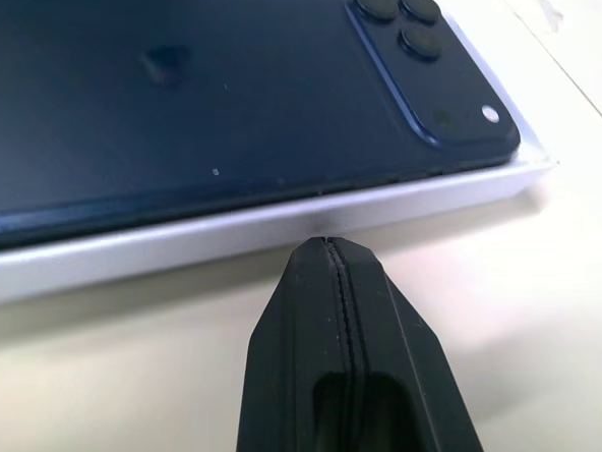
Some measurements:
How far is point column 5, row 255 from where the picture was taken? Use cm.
7.1 centimetres

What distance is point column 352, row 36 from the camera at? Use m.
0.119 metres

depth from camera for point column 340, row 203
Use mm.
95 millimetres

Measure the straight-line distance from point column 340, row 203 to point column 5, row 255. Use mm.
68 millimetres

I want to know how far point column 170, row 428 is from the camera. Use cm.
8.6 centimetres

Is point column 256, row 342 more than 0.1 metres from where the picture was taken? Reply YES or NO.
NO

